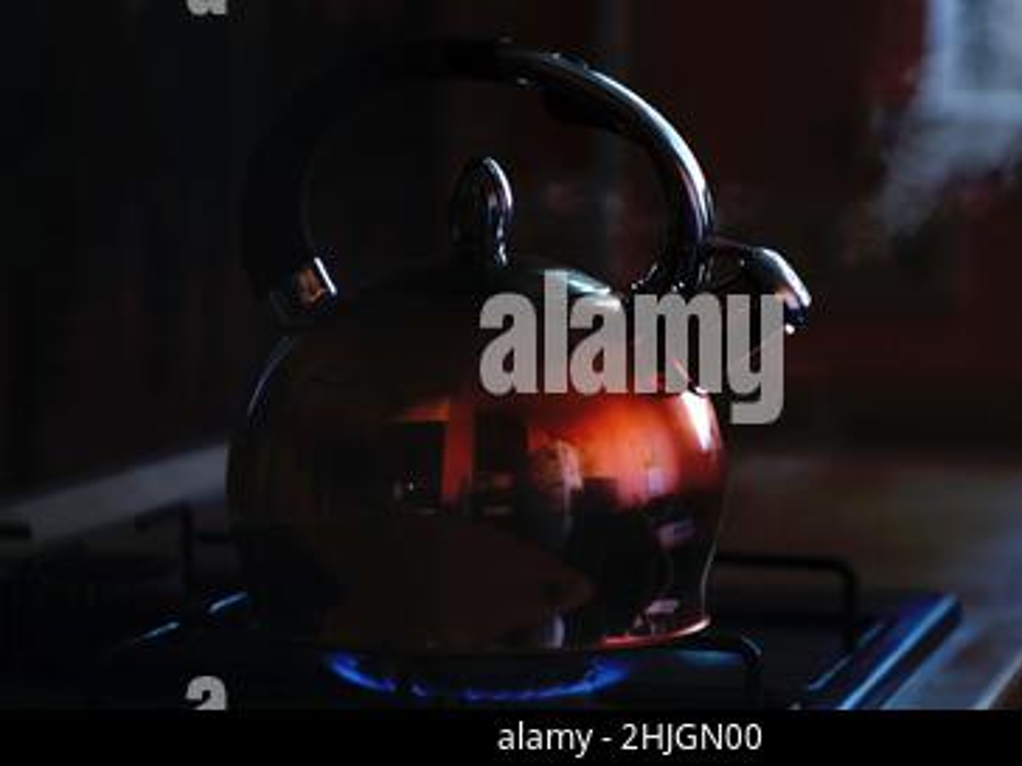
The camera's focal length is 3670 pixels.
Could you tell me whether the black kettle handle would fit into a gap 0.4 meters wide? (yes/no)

yes

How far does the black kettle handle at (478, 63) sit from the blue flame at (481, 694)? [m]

0.26

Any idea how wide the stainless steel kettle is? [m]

0.23

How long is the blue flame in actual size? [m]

0.12

